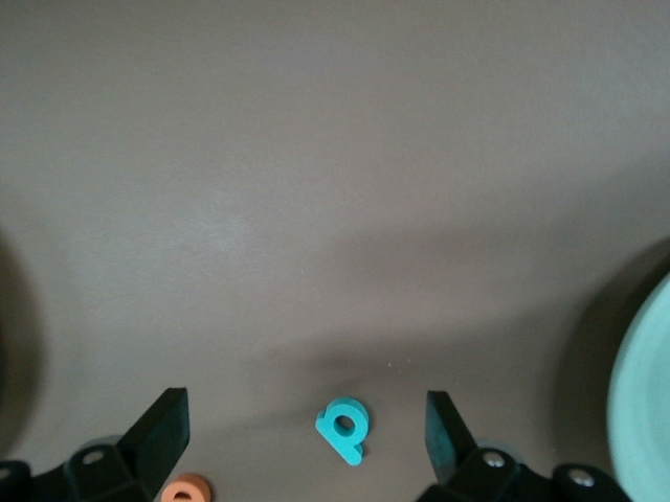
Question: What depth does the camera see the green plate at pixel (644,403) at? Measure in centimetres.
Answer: about 19.0 cm

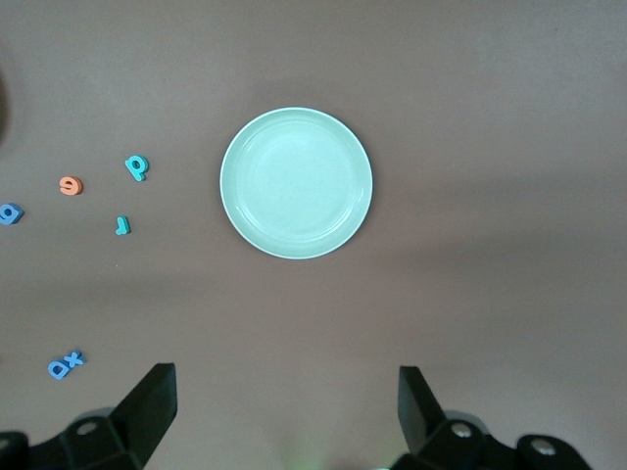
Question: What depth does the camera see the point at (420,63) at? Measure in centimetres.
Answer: about 46.9 cm

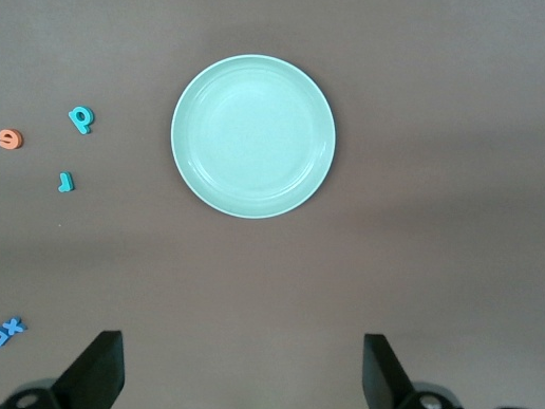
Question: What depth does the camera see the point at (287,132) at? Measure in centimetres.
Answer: about 50.8 cm

